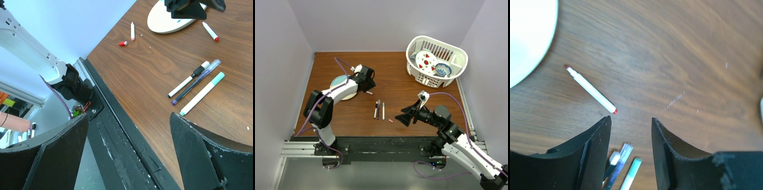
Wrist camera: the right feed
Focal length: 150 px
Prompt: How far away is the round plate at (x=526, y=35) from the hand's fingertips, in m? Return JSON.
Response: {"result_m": 0.134}

